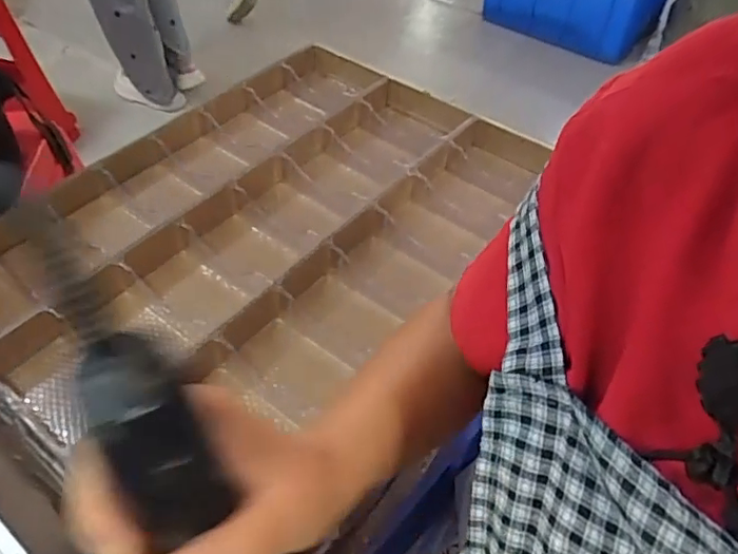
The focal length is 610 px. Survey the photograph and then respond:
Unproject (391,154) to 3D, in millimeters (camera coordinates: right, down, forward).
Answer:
(32, -177, 885)

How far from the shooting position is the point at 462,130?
0.828 meters

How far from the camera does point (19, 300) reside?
0.663 meters

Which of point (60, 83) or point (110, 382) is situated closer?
point (110, 382)

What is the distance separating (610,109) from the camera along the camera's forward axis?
0.801 ft

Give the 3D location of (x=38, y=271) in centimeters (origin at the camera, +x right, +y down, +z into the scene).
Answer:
(-36.3, -0.6, 66.1)

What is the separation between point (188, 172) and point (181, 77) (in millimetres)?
1395

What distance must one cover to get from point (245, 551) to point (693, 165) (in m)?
0.199

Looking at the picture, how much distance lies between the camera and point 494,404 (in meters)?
0.291

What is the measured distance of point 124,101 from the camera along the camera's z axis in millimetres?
1984

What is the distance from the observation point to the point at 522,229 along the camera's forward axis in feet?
1.040

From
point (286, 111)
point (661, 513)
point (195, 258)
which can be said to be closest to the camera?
point (661, 513)

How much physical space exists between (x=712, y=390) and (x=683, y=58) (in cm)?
12.1

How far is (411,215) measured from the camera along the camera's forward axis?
29.91 inches

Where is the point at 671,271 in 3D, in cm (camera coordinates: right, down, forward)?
(10.8, -0.2, 22.4)

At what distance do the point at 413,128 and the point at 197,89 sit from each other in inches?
57.91

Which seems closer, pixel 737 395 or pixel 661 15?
pixel 737 395

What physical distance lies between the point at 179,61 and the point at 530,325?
6.480ft

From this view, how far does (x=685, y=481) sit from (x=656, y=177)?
10.6 centimetres

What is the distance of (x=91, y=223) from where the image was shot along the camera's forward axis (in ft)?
2.369

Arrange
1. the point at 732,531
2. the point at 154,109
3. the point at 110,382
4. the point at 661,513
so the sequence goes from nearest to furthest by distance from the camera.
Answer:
the point at 110,382
the point at 732,531
the point at 661,513
the point at 154,109

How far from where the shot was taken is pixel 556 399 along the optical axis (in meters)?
0.273

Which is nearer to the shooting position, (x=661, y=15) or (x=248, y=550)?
(x=248, y=550)
